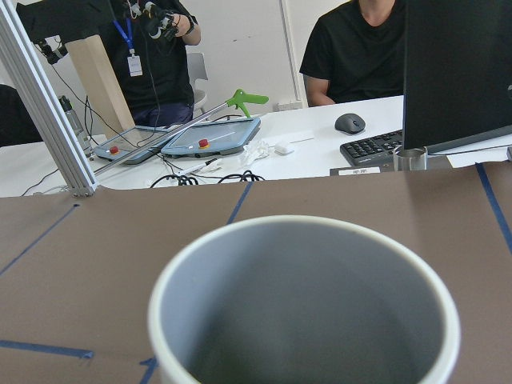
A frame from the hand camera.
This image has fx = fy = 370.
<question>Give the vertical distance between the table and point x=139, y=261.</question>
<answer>0.0 centimetres.</answer>
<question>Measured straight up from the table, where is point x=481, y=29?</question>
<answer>21.1 centimetres.</answer>
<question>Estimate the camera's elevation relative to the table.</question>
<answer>34.7 centimetres.</answer>
